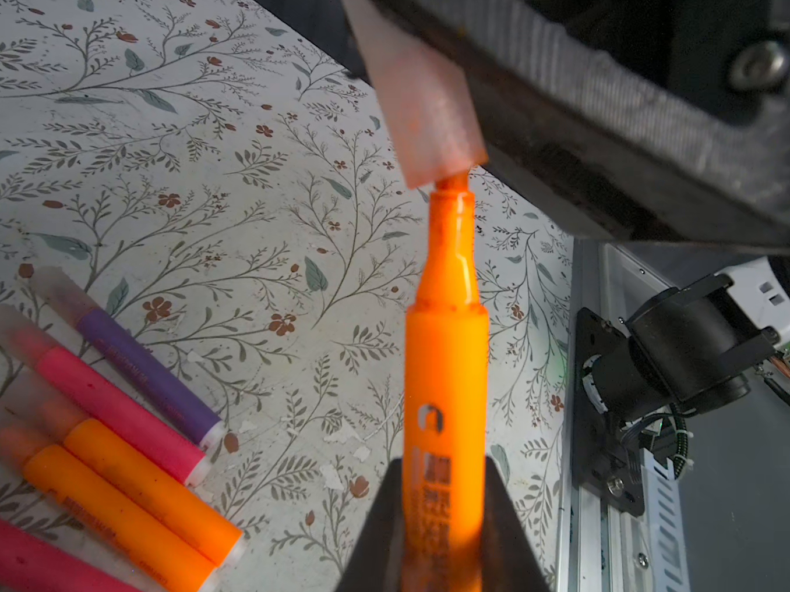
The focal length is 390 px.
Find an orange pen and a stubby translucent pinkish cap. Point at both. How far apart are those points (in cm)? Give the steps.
Orange pen: at (447, 317), depth ≈ 6.5 cm
Stubby translucent pinkish cap: at (420, 84), depth ≈ 6.2 cm
Difference across the image ≈ 3.5 cm
Depth difference = 6.5 - 6.2 = 0.3 cm
Straight-line distance = √(difference across the image² + depth difference²) = √(3.5² + 0.3²) = 3.5 cm
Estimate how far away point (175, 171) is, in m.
0.315
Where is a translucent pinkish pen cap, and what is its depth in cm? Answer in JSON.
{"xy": [51, 283], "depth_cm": 22.2}
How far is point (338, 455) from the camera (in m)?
0.250
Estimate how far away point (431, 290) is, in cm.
6.7
